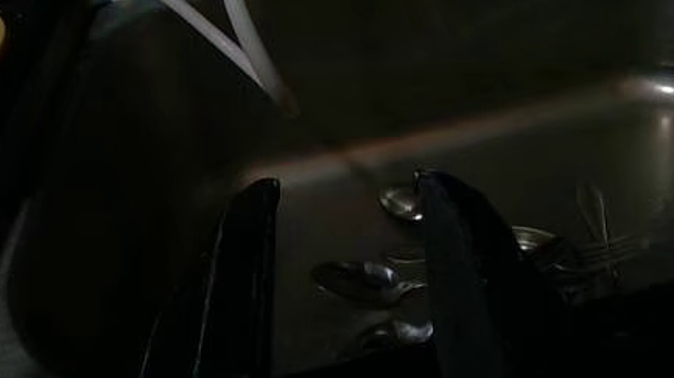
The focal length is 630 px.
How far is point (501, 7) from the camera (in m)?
0.529
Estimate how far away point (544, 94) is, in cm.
56.6
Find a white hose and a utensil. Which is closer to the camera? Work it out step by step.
White hose: pixel (249, 56), depth ≈ 34.0 cm
Utensil: pixel (371, 283), depth ≈ 46.4 cm
Compare the depths: 34.0 < 46.4
Closer: white hose
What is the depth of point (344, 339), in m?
0.431
